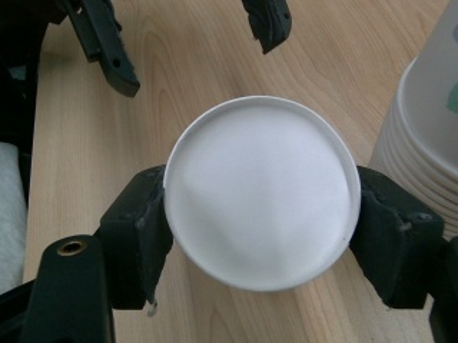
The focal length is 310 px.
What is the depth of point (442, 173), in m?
0.100
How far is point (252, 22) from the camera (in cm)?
17.4
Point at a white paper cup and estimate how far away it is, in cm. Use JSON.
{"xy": [262, 183], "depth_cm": 8.5}
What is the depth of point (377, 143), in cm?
14.8
